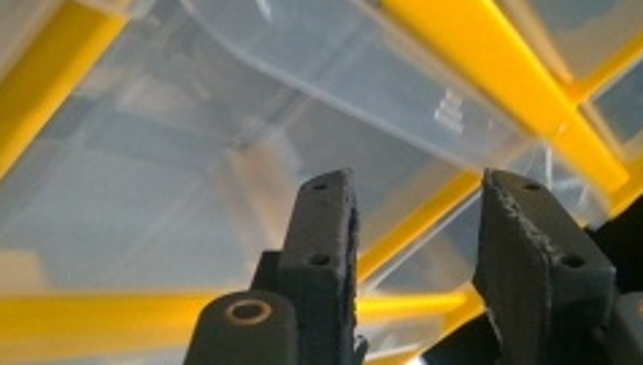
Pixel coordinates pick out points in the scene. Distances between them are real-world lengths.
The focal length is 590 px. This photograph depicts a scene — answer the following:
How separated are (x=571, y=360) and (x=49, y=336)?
9.3 cm

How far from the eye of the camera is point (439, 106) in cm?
12.1

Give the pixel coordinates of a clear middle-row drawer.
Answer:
(336, 50)

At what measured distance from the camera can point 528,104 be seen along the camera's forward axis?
14.2 cm

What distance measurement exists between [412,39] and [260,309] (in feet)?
0.17

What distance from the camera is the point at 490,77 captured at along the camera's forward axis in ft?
0.40

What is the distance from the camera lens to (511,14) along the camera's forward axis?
0.12 metres

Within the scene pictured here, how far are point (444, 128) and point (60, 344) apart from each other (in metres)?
0.09

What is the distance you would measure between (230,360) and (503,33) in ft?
0.26

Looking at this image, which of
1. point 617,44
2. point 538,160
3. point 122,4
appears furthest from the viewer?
point 538,160

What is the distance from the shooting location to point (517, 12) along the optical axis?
0.12 metres

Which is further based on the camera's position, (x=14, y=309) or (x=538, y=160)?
(x=538, y=160)

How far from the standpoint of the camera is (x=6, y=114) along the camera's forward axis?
7.4cm

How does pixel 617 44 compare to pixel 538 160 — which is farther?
pixel 538 160

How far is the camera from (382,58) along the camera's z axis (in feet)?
0.32

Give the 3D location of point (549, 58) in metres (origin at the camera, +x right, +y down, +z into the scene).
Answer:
(0.057, -0.031, 0.141)

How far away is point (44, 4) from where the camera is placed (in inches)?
2.66

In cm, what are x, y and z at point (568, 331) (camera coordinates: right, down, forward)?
(3.3, 2.0, 7.5)
